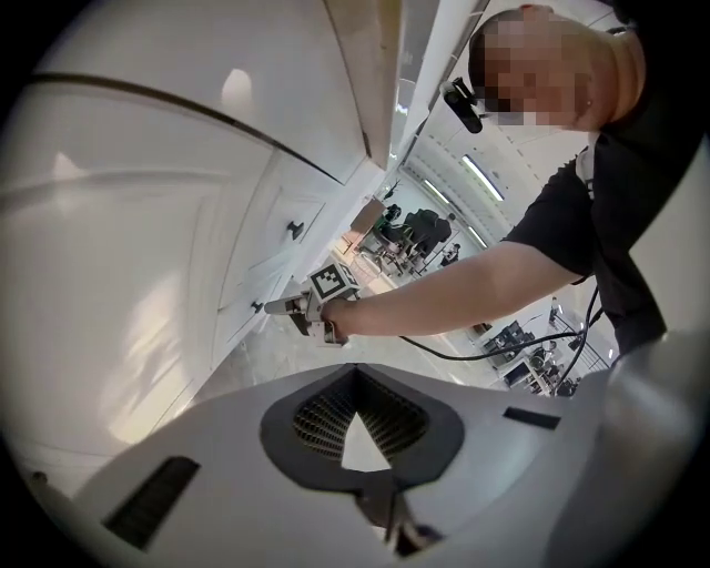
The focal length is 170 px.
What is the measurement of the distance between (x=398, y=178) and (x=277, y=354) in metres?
6.249

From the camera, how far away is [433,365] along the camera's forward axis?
1.487m

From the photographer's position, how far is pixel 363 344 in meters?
1.085

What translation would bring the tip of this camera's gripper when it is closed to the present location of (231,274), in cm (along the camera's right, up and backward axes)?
(-16.4, 6.5, -7.4)

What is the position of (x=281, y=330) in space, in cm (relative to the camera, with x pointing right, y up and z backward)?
(-36.2, -22.6, -77.0)

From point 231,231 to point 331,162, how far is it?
18.4 cm

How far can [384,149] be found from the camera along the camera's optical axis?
0.252 meters

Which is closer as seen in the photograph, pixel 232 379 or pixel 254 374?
pixel 232 379

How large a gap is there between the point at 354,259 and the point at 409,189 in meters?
5.248

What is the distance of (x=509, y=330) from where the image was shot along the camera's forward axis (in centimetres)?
387.4

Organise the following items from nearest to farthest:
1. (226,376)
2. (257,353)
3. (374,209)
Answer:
(226,376), (257,353), (374,209)

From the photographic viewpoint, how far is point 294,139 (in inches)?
4.68

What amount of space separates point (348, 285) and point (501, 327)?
603.5 cm

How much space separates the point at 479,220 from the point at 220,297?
714.3cm

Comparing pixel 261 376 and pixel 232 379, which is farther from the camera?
pixel 261 376

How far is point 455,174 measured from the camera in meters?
3.869

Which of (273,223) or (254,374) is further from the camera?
(254,374)

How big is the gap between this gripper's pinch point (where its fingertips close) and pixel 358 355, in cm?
95.0

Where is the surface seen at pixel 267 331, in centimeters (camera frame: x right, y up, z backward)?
(-40.5, -21.9, -71.4)

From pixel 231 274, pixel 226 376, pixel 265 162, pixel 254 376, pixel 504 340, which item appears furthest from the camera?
pixel 504 340

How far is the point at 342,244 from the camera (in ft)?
7.361

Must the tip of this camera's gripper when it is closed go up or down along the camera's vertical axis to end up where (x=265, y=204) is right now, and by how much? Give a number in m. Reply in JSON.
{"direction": "up", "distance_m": 0.139}

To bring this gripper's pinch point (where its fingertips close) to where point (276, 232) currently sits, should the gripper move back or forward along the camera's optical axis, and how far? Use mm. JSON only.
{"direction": "forward", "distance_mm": 131}

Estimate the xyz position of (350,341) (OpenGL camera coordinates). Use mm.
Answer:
(-33, -363, -1032)

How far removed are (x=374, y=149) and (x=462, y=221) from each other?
658.8 cm

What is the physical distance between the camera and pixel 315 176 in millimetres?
218

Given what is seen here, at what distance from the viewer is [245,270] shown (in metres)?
0.219
